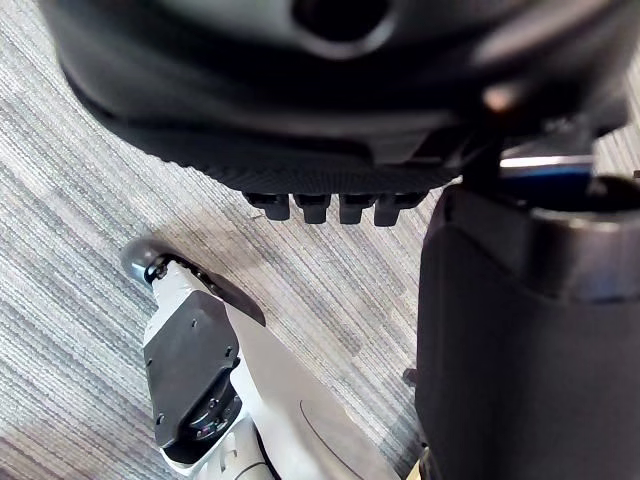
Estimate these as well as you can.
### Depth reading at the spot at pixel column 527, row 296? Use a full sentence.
Measured from the camera, the spot at pixel column 527, row 296 is 4.2 cm away.

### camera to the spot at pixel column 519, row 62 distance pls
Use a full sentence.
From the viewpoint of this photo, the spot at pixel column 519, row 62 is 3.9 cm away.

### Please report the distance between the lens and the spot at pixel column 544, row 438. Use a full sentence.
The spot at pixel column 544, row 438 appears at a camera distance of 4.9 cm.

